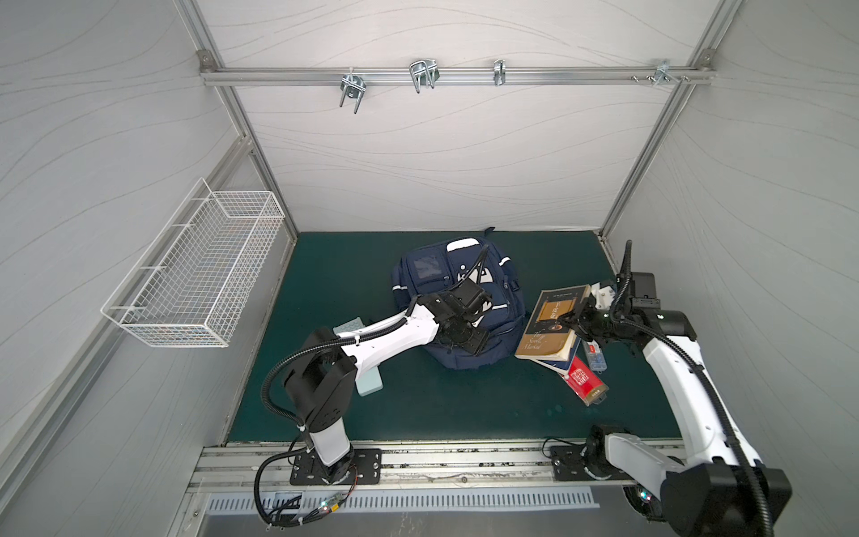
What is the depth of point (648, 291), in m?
0.601
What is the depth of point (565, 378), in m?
0.881
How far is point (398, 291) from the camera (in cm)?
103.5
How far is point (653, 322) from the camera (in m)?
0.530
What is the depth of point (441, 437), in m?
0.793
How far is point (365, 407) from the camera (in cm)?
84.2
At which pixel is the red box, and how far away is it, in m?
(589, 387), 0.861 m
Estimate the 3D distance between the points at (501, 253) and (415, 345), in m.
0.602
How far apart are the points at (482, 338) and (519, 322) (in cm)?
21.7
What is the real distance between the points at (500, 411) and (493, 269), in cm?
42.9
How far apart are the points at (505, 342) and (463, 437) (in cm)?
26.6
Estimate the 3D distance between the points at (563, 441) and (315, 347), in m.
0.614
